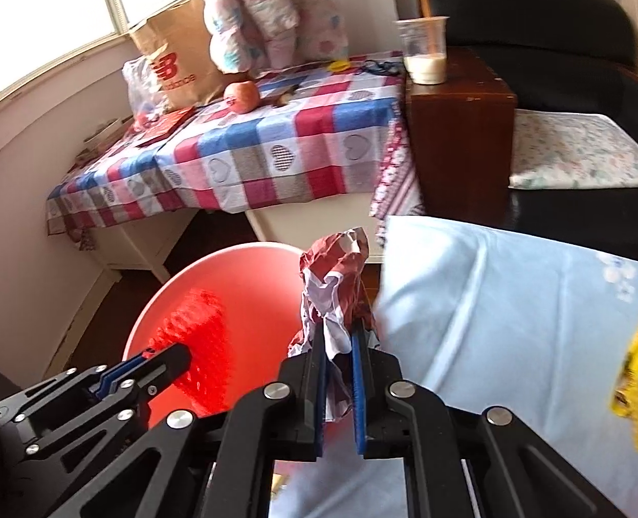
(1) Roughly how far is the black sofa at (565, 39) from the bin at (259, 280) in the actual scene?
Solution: 1.091 m
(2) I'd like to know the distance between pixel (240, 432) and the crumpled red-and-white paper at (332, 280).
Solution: 0.070 m
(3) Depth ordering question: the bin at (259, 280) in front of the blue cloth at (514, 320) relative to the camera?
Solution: No
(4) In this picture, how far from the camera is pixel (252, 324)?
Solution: 0.373 m
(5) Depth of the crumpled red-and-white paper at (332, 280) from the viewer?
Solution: 0.121 m
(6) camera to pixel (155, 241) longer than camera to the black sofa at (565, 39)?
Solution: Yes
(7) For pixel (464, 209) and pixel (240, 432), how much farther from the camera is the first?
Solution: 0.480 m
